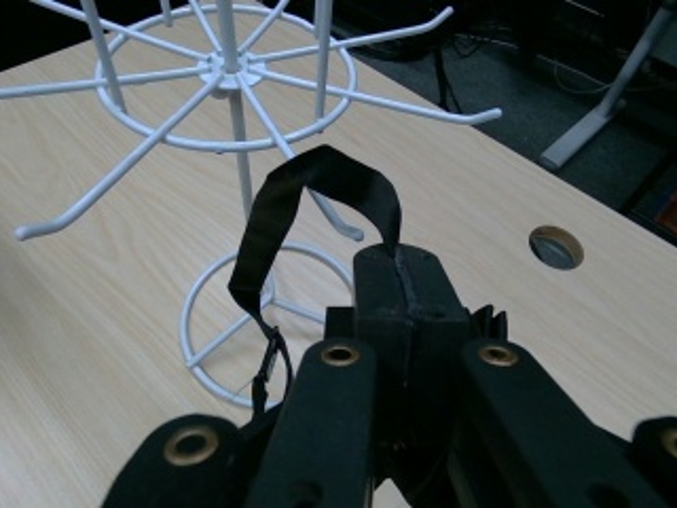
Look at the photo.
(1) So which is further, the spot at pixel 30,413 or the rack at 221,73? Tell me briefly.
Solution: Probably the spot at pixel 30,413.
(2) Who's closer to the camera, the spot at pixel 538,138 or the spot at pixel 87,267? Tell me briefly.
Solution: The spot at pixel 87,267, I think.
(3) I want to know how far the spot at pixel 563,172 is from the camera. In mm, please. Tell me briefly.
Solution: Somewhere near 1392 mm.
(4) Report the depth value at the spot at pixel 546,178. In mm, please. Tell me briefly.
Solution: Roughly 454 mm.
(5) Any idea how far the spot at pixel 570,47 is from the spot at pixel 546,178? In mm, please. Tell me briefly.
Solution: roughly 1563 mm
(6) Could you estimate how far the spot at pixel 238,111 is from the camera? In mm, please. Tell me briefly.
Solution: Roughly 198 mm.
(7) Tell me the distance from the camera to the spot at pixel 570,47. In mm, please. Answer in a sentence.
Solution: Its depth is about 1688 mm.
